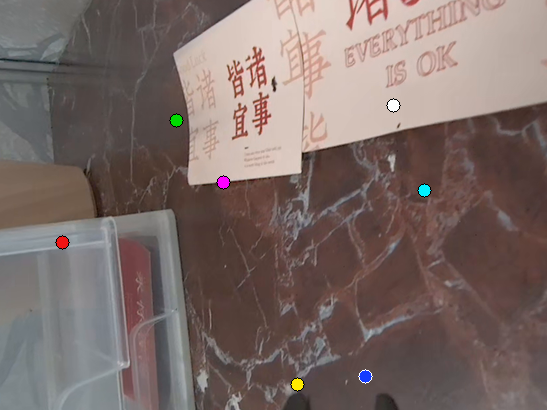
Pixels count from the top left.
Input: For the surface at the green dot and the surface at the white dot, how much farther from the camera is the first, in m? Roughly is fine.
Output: 0.19 m
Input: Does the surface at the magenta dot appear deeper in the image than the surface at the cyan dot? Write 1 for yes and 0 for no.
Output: 1
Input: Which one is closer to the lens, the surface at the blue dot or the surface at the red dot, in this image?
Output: the surface at the blue dot
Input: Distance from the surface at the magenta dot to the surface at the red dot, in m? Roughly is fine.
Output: 0.10 m
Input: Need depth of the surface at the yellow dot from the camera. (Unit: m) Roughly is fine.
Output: 0.26 m
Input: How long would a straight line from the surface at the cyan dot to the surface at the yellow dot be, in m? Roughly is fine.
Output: 0.14 m
